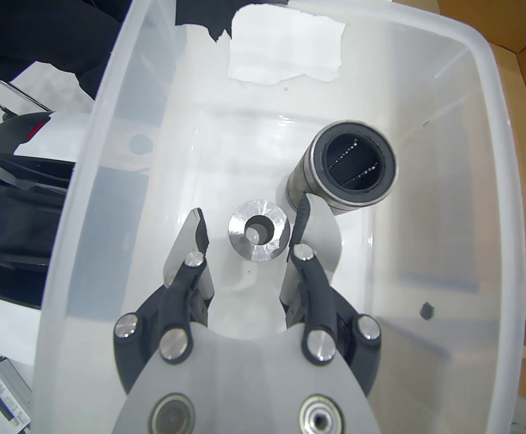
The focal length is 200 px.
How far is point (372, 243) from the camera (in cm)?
16.9
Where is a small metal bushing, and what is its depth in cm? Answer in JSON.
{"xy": [258, 226], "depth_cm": 12.7}
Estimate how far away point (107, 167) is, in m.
0.08
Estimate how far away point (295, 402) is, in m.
0.05
